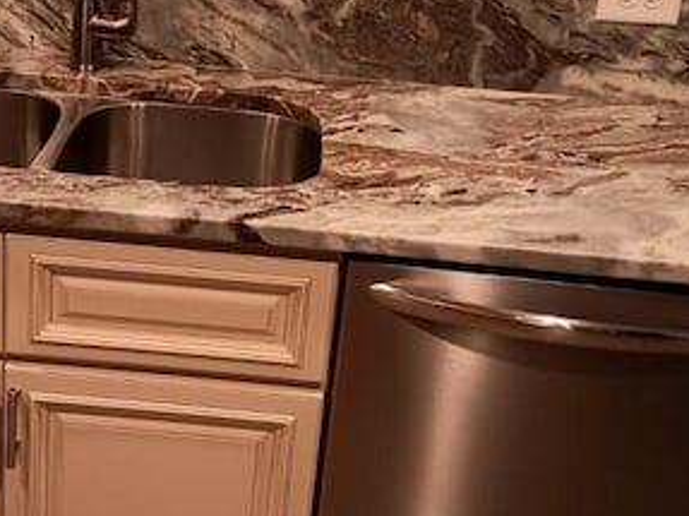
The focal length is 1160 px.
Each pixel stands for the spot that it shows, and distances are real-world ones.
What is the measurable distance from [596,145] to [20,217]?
817mm

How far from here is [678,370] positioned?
4.60ft

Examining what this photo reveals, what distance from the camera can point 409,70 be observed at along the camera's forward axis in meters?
1.85

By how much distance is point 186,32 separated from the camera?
181 cm

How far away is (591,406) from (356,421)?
276 millimetres

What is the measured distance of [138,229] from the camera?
4.25 feet

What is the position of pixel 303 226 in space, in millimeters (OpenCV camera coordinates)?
(-47, -35, 1308)

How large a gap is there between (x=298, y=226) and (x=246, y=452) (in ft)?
1.05

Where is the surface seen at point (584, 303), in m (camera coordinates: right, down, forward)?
(0.27, 0.05, 1.35)

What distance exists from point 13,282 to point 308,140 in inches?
21.2

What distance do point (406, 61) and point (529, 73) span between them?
192 millimetres

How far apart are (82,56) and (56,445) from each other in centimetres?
61

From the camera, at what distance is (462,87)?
6.07ft

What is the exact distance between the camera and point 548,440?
1.43 metres

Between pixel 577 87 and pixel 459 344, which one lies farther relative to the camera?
pixel 577 87

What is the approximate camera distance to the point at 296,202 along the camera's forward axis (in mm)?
1361

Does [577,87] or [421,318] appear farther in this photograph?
[577,87]

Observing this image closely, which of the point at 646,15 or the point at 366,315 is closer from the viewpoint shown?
the point at 366,315

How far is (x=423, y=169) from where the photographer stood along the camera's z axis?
1509 millimetres

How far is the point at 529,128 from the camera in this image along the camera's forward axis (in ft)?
5.60

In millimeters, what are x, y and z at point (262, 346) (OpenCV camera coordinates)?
(-98, 105, 1393)
